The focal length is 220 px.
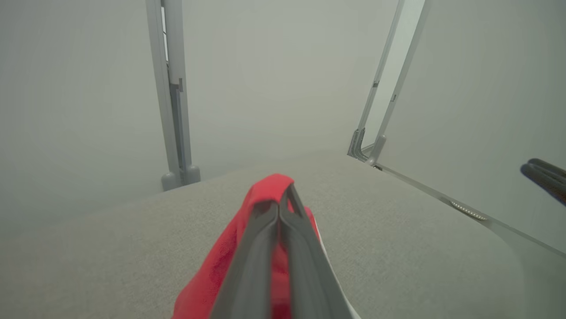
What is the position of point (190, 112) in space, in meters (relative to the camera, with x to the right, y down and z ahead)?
(-0.262, -0.161, 0.610)

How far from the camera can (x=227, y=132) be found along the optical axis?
0.717 metres

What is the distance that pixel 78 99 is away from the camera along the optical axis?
429 mm

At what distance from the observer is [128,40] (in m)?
0.444

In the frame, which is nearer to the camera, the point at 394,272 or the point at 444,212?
the point at 394,272

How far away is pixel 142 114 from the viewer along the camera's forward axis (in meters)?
0.526

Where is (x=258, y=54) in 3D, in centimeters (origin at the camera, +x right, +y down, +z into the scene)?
(-7.5, -34.9, 65.0)

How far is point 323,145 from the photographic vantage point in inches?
43.37

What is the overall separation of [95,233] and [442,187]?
3.599 ft

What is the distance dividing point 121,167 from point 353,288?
1.949 feet

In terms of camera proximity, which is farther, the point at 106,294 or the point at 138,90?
the point at 138,90

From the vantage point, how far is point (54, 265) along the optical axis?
0.232 metres

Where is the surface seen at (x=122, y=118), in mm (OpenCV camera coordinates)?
(-377, -119, 500)

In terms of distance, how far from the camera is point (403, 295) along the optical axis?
26.3cm

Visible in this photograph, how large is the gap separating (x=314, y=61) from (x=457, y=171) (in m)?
0.696

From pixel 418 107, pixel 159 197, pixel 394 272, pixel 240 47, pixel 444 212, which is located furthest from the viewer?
pixel 418 107

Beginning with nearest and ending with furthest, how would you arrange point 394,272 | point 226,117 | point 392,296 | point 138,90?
point 392,296
point 394,272
point 138,90
point 226,117

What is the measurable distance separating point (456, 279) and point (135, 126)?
70.0 centimetres

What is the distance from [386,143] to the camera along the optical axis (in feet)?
3.407

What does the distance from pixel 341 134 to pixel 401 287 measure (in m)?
0.961

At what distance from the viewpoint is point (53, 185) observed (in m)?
0.458

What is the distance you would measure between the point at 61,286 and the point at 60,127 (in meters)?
0.378

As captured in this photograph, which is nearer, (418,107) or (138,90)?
(138,90)
